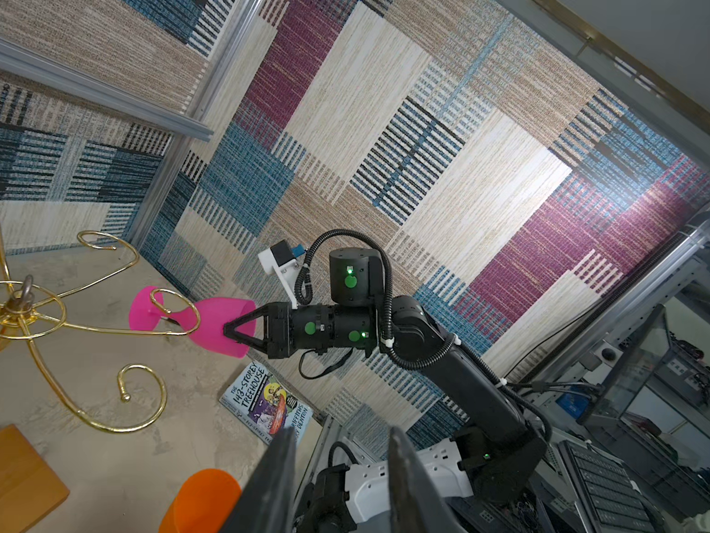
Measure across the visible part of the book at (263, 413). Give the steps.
True size ≈ 12.4 cm
Endpoints: (250, 428), (286, 389)
Size in pixels = √((286 - 250)² + (428 - 389)²) = 53 px
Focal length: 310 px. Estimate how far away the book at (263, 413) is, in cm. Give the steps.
Depth = focal length × true size / size in pixels = 310 × 12.4 / 53 = 72.5 cm
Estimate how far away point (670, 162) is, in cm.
59.8
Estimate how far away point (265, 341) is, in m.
0.411
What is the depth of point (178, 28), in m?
0.628
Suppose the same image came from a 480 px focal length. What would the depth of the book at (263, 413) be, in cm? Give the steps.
Depth = focal length × true size / size in pixels = 480 × 12.4 / 53 = 112.3 cm
